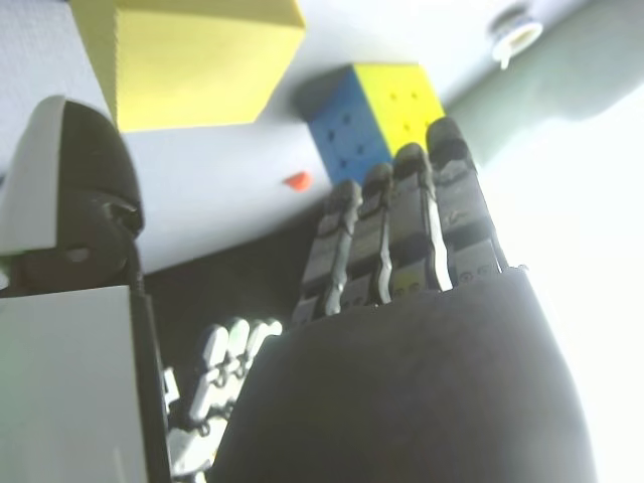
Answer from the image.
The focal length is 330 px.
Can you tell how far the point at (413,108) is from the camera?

30 centimeters

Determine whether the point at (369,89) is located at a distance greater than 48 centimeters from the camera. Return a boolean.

False

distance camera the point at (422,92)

31 centimeters

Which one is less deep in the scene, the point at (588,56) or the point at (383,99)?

The point at (383,99)

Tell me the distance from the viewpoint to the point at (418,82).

31 centimeters

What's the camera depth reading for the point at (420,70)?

31 centimeters

